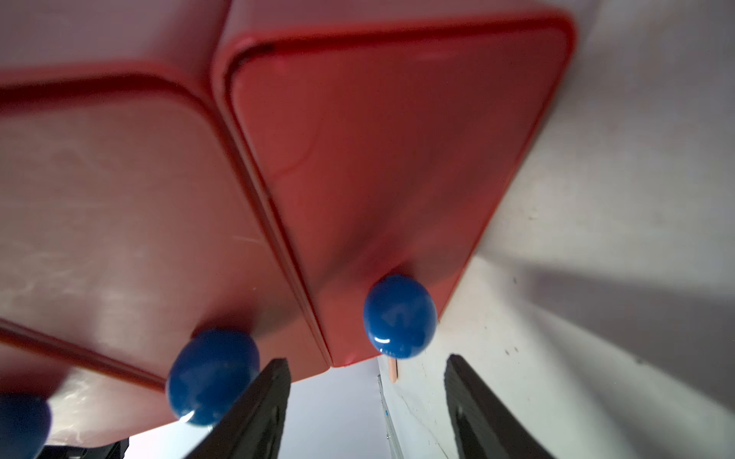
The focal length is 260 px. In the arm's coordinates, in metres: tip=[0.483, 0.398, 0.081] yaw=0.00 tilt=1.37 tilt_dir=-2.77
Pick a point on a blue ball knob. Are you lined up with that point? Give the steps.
Blue ball knob: pixel (399, 313)
Spot straight below the gripper: (364, 371)
Error right in the picture: about -0.012 m (measured in the arm's xy plane; from this camera angle, the point appears right of the landing spot)
Error up in the picture: about 0.013 m
Picture right, in the arm's axes = (cos(yaw), sin(yaw)) = (cos(0.00), sin(0.00)) = (1.000, 0.000)
Picture up, in the arm's axes = (-sin(yaw), cos(yaw)) = (0.000, 1.000)
Move = error right * picture right + error up * picture up = -0.012 * (1.000, 0.000) + 0.013 * (0.000, 1.000) = (-0.012, 0.013) m
Target = tip + move = (0.483, 0.398) + (-0.012, 0.013) = (0.471, 0.411) m
Length of the move = sqrt((-0.012)^2 + 0.013^2) = 0.018 m
Lined up (within 0.02 m)? 0.018 < 0.02, so yes
